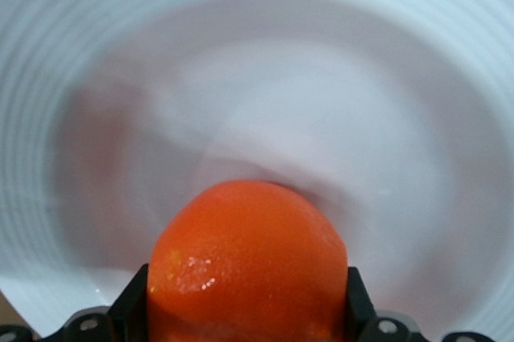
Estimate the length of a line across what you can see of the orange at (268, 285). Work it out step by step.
Actual span: about 6.3 cm
Opposite edges: (147, 285), (345, 285)
Span in the image = 345 - 147 = 198 px
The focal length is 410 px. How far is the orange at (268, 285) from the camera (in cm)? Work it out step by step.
Depth = focal length * actual span / span in the image = 410 * 6.3 / 198 = 13.0 cm
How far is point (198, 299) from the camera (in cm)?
11.9
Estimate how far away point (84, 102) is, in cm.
14.6
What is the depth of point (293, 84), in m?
0.14
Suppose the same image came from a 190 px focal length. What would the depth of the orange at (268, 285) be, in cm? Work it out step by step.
Depth = focal length * actual span / span in the image = 190 * 6.3 / 198 = 6.0 cm
